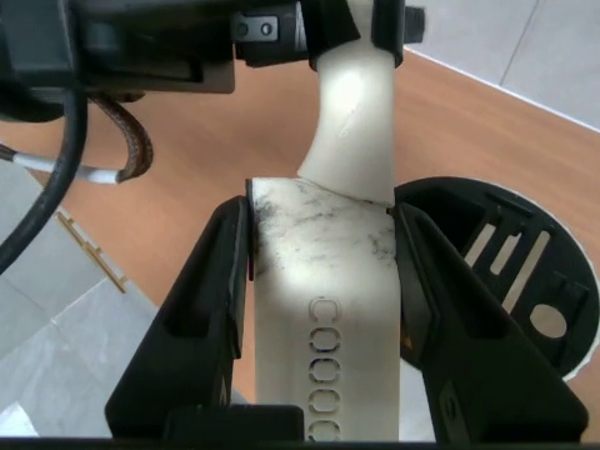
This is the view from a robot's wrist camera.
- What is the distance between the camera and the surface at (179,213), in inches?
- 21in
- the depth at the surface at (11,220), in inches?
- 38in
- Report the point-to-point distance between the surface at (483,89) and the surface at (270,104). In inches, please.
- 14in
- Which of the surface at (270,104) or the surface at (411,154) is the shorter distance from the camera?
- The surface at (411,154)
